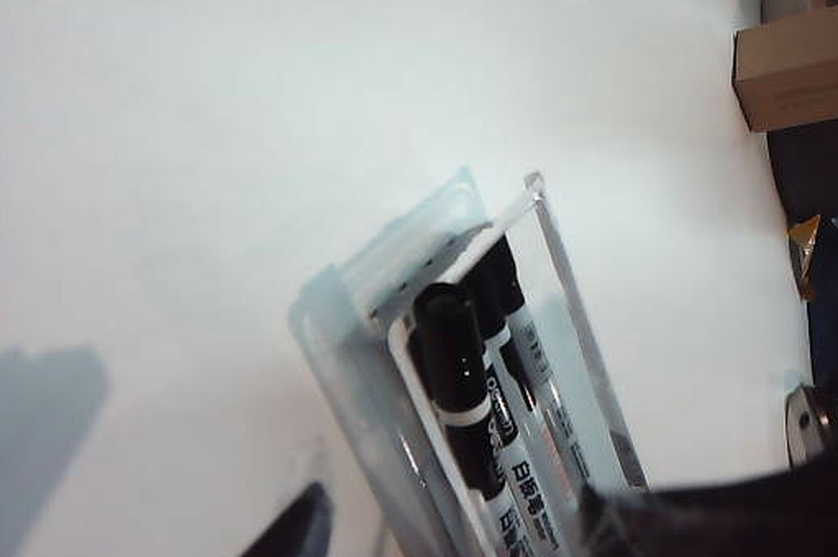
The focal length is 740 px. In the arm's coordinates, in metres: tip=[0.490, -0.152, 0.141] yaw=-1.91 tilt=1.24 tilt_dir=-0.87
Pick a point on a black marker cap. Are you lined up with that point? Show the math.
Black marker cap: at (451, 346)
Where the gripper would land if it went straight down: (56, 525)
Offset right in the image ≈ 0.061 m
Offset up in the image ≈ 0.045 m
Image right, in the arm's axes = (cos(yaw), sin(yaw)) = (cos(-1.91), sin(-1.91)) = (-0.333, -0.943)
Image up, in the arm's axes = (-sin(yaw), cos(yaw)) = (0.943, -0.333)
Move = offset right × image right + offset up × image up = 0.061 × (-0.333, -0.943) + 0.045 × (0.943, -0.333) = (0.022, -0.073) m
Target = tip + move = (0.490, -0.152) + (0.022, -0.073) = (0.512, -0.225) m
Distance to move = √(0.022² + (-0.073)²) = 0.076 m
Lined up (within 0.02 m)? 0.076 ≥ 0.02, so no
